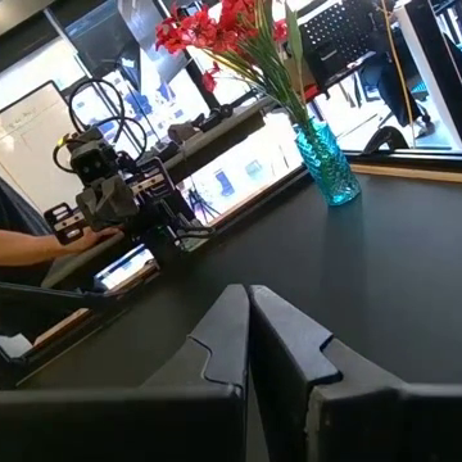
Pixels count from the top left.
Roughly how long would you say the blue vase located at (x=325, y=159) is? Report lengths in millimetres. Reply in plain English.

Judging from the image, the blue vase located at (x=325, y=159) is about 124 millimetres long.

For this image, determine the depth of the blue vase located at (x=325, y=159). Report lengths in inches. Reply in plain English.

Measured from the camera, the blue vase located at (x=325, y=159) is 23.6 inches away.

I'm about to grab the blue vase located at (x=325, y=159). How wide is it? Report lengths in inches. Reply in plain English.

The physical width of the blue vase located at (x=325, y=159) comes out to 2.1 inches.

